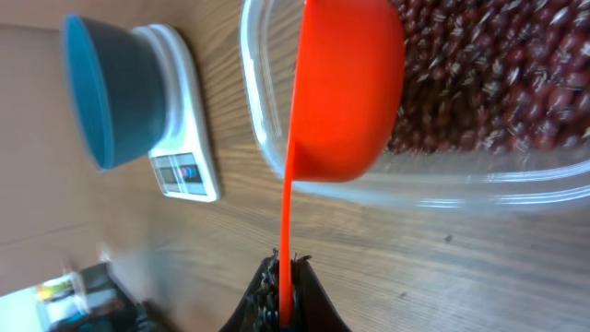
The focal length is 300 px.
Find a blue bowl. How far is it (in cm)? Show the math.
Position in the image: (112, 63)
Opposite edges: (99, 22), (136, 158)
Span in pixels = sqrt((136 - 99)^2 + (158 - 22)^2) = 141 px
Actual span: about 13.9 cm
Depth = focal length * actual span / span in pixels = 300 * 13.9 / 141 = 29.6 cm
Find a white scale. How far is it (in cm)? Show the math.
Position in the image: (181, 158)
Opposite edges: (155, 24), (189, 199)
Span in pixels = sqrt((189 - 155)^2 + (199 - 24)^2) = 178 px
Actual span: about 21.4 cm
Depth = focal length * actual span / span in pixels = 300 * 21.4 / 178 = 36.1 cm
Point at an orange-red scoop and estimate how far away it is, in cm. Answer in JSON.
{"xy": [348, 73], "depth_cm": 9.1}
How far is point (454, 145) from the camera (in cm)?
13.4
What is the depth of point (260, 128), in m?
0.164
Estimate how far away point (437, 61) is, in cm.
13.7
